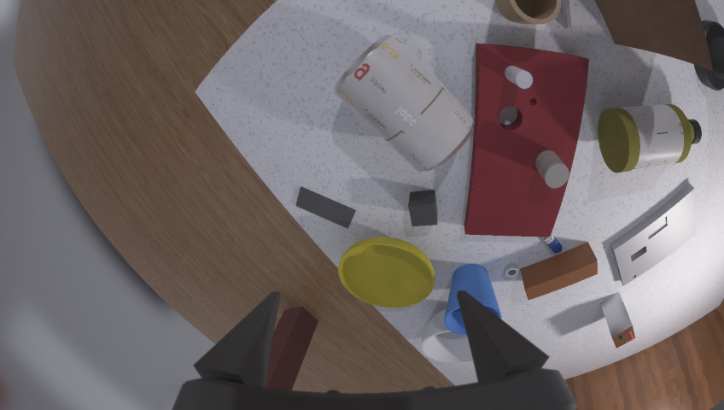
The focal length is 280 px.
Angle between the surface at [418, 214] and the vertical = 90°
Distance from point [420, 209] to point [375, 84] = 6.1 inches
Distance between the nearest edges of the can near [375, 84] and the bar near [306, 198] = 4.7 inches
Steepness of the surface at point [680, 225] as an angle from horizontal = 0°
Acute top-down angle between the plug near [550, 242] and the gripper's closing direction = 33°
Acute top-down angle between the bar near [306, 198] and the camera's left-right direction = 20°
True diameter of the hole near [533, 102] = 0.3 inches
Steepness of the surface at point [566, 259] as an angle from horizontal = 90°
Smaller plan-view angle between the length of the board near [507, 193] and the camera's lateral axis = 84°
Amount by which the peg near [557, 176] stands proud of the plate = 1.2 inches
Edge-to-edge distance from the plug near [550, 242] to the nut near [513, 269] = 2.1 inches
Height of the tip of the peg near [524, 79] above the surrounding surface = 1.5 inches
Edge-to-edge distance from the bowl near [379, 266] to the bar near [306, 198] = 0.9 inches
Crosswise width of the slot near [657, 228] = 0.9 inches
